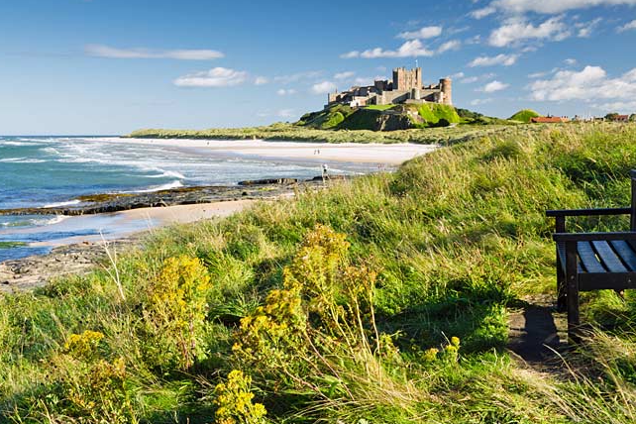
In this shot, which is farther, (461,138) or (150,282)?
(461,138)

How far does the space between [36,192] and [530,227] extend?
28373 mm

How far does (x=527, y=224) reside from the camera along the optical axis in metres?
6.80

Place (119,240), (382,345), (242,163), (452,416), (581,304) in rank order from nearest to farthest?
(452,416), (382,345), (581,304), (119,240), (242,163)

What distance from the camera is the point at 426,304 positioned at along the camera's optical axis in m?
5.03

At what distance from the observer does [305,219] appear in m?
8.89

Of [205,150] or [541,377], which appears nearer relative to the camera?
[541,377]

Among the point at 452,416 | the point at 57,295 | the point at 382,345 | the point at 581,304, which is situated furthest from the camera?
the point at 57,295

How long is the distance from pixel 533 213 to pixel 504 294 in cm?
266

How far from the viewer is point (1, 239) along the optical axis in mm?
16064

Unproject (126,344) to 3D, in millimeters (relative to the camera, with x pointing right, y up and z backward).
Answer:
(-1609, -1109, -4575)

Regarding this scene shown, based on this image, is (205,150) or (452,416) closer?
(452,416)

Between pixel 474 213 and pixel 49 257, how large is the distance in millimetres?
9660

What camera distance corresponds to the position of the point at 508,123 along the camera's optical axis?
75067 millimetres

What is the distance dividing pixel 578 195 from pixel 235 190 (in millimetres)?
19683

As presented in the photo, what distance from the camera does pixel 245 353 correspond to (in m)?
3.40

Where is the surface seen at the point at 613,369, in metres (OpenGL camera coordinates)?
(1.89, -1.01, -3.53)

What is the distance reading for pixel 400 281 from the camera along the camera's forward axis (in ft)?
18.3

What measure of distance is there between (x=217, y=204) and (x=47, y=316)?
48.9 feet

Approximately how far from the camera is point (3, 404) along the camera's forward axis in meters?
4.09

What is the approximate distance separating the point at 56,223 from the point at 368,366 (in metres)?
18.2

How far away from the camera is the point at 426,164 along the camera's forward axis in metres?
11.2

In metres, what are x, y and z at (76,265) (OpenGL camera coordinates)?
(-5.00, -1.12, -11.24)
